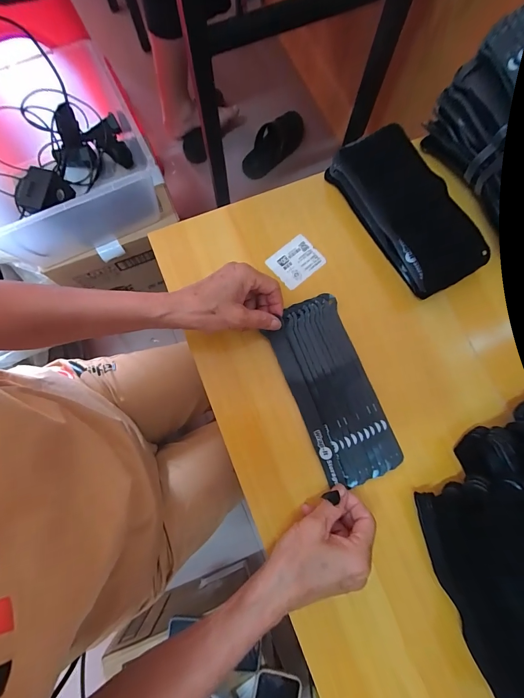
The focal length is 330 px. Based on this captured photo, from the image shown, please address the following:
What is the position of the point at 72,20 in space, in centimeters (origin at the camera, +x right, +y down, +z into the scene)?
(-36.1, -62.6, 62.1)

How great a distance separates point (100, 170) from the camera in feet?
2.207

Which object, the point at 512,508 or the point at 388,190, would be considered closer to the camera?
the point at 512,508

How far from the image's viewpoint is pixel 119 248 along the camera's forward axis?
2.101 feet

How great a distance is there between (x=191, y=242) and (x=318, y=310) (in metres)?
0.186

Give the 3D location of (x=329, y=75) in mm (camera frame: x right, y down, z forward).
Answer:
(205, -828, 988)

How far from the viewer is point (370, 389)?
0.362 metres

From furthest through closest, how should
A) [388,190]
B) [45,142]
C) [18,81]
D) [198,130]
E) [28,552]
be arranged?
[198,130] > [45,142] > [18,81] > [388,190] > [28,552]

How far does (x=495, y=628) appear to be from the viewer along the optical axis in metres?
0.286

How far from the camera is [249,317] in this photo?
1.074 ft

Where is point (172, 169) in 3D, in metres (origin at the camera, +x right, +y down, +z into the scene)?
(-0.304, -0.608, 1.104)

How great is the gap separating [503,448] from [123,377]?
44.9cm

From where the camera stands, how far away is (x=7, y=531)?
18.7 centimetres

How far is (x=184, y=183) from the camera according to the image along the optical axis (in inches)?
44.45

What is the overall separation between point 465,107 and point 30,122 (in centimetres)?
71.6

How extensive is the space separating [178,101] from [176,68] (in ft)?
0.299

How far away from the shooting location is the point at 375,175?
0.384 meters

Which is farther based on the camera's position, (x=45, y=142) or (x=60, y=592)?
(x=45, y=142)

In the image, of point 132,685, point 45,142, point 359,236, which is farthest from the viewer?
point 45,142

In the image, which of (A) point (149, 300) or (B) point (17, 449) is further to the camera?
(A) point (149, 300)

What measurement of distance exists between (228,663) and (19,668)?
0.145m

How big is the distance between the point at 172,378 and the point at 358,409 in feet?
0.858

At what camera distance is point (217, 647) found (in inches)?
9.85
